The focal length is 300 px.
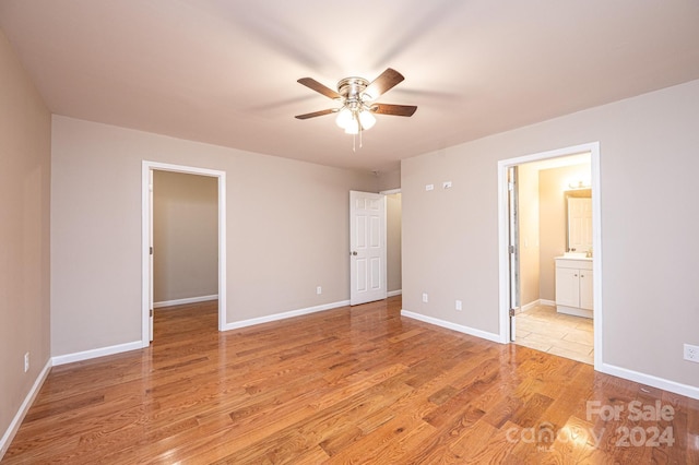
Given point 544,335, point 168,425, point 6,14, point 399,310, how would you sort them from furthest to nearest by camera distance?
point 399,310, point 544,335, point 168,425, point 6,14

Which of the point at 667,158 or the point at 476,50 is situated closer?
the point at 476,50

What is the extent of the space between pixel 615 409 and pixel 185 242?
6272 mm

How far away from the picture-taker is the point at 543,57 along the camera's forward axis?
1969 millimetres

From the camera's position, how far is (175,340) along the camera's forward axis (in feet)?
12.0

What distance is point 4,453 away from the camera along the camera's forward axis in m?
1.73

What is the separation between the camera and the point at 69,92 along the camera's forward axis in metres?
2.44

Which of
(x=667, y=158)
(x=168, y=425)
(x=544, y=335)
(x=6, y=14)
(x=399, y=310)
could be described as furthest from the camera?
(x=399, y=310)

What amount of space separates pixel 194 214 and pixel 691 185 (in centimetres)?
665

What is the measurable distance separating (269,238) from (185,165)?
4.77 ft

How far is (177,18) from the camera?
160 cm

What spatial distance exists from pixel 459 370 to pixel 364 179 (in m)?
3.73

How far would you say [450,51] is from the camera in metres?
1.90

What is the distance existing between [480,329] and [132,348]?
405cm

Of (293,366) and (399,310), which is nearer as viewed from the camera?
(293,366)

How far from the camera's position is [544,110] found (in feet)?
9.19

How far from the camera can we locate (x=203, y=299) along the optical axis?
581cm

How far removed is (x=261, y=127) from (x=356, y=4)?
197cm

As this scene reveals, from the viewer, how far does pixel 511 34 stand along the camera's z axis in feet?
5.70

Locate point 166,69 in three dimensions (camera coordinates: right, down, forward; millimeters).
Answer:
(-1293, -1154, 2096)

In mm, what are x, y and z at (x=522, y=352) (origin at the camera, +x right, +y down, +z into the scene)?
(1863, 1287, 3191)

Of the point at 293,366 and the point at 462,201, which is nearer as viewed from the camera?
the point at 293,366

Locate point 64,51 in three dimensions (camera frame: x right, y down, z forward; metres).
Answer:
(-1.81, -1.15, 1.89)
